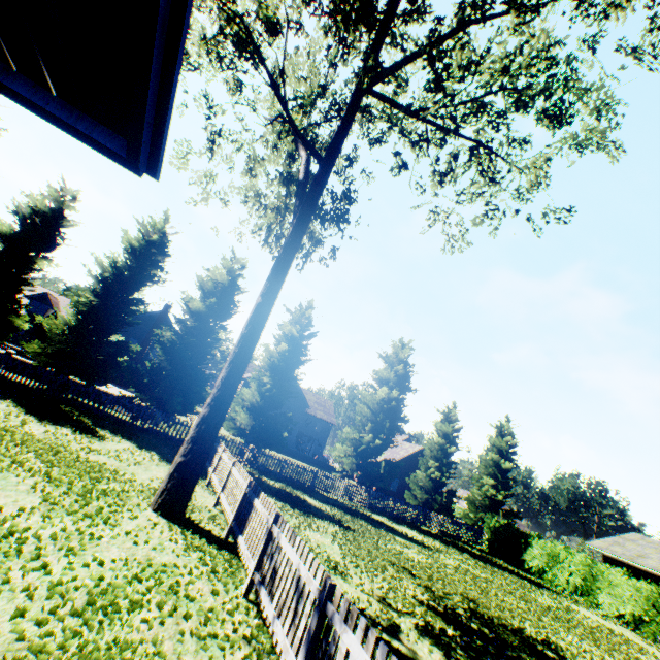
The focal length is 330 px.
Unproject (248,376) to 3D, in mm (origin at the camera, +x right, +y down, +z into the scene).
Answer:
(-11327, 6483, 45594)

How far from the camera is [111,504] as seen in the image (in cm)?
718

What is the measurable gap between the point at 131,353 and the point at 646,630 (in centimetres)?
3357

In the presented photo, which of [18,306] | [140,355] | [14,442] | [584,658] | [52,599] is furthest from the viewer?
[140,355]

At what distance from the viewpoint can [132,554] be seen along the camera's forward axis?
5.80 meters

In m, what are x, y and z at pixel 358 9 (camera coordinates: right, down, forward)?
(0.92, -10.42, 10.73)

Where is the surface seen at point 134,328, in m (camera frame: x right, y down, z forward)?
(-26.15, -0.21, 44.16)

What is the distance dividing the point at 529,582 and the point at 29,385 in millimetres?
30249

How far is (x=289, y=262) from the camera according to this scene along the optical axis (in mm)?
10203

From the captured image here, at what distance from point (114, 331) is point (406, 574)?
19.1 m

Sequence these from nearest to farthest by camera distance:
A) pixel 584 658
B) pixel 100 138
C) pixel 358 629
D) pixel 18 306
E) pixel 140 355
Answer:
pixel 100 138 < pixel 358 629 < pixel 584 658 < pixel 18 306 < pixel 140 355

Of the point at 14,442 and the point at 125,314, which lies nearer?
the point at 14,442

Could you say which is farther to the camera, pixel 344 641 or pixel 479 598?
pixel 479 598

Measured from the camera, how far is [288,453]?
44531mm

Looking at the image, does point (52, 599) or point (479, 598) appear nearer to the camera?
point (52, 599)

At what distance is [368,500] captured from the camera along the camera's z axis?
23609 millimetres

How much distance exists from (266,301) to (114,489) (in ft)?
19.9

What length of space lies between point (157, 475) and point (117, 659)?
837cm

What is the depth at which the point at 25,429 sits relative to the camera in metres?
10.0

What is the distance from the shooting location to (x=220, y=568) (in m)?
6.61

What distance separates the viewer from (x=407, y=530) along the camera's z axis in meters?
21.4

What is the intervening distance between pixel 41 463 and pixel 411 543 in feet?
55.9

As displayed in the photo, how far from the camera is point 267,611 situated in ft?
16.8
